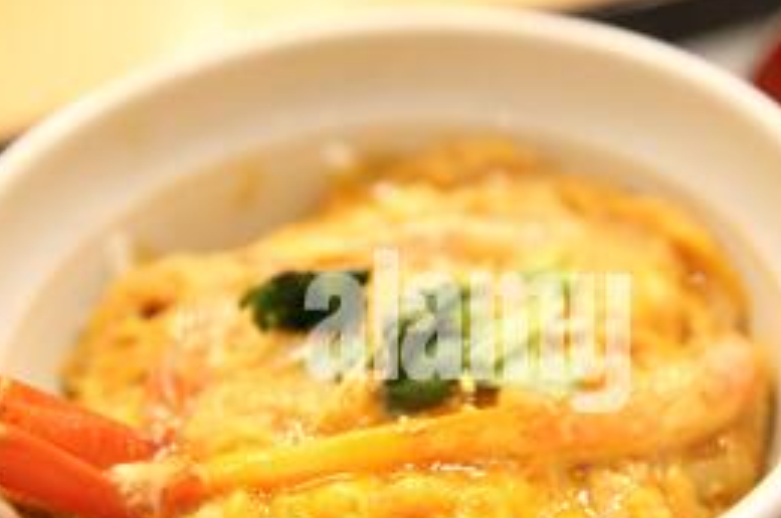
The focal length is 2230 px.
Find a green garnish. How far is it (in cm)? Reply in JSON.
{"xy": [465, 344], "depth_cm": 33.0}
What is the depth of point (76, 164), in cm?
36.5
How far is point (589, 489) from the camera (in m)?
0.32
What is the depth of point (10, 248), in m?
0.35
